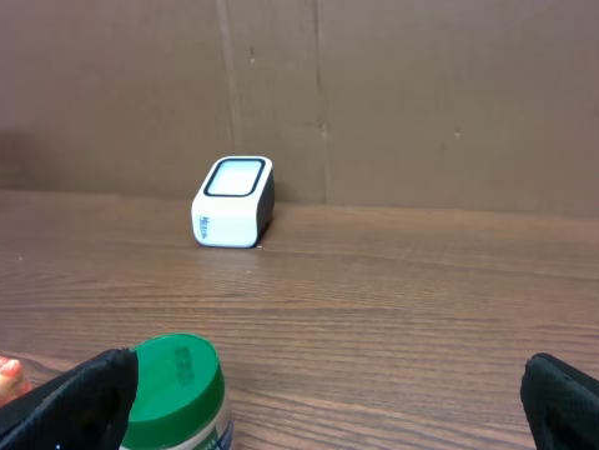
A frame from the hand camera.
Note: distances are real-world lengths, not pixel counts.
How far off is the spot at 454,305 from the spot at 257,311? roughly 19.7 centimeters
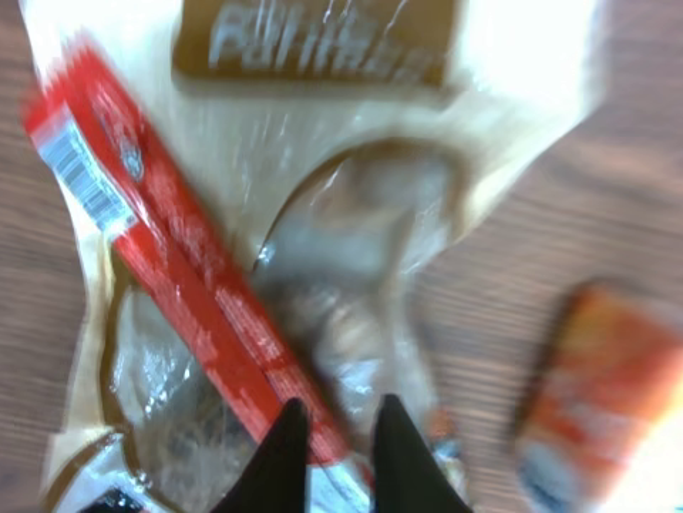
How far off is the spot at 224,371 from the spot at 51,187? roughly 8.5 centimeters
